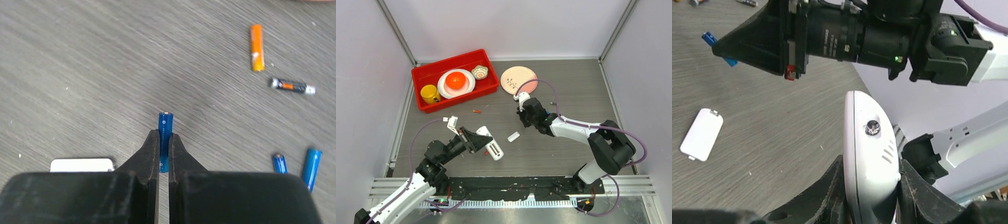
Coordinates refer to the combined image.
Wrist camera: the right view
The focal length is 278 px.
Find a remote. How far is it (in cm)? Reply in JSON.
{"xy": [871, 170], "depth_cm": 8.7}
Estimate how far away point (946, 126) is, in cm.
83.6
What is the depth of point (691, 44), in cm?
34.0
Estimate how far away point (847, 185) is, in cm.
9.0
